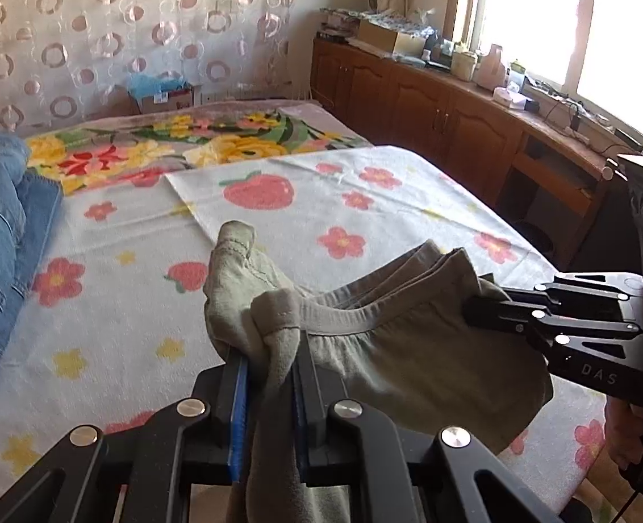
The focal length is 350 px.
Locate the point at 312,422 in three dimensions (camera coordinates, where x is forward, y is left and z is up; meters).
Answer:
(0.075, 0.001, -0.037)

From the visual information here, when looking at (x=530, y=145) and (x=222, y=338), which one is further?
(x=530, y=145)

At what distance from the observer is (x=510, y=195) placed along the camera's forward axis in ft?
4.478

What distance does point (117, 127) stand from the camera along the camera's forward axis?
1.083 metres

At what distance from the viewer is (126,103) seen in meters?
1.634

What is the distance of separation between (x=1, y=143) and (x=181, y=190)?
0.688ft

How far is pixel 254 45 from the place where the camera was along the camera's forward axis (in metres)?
1.835

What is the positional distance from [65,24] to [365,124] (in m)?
1.810

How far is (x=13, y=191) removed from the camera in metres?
0.199

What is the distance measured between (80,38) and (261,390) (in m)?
2.098

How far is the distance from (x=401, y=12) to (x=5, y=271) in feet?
7.693

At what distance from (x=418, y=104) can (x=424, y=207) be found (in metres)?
1.399

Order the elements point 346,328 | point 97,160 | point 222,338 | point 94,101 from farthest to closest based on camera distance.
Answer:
point 94,101, point 97,160, point 346,328, point 222,338

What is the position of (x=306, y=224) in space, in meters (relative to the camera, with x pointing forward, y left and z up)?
(0.341, 0.014, 0.036)

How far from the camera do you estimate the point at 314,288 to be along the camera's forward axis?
27.8cm

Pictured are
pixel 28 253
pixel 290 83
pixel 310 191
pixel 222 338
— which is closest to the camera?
pixel 222 338

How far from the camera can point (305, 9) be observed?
6.068ft

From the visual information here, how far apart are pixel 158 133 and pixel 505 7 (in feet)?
6.258

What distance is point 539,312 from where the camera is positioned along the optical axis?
0.543 ft

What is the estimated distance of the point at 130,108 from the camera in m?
1.657

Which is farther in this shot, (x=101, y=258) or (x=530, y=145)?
(x=530, y=145)

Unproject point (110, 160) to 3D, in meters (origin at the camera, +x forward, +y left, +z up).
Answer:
(0.922, 0.649, 0.322)

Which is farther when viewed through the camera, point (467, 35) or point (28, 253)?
point (467, 35)
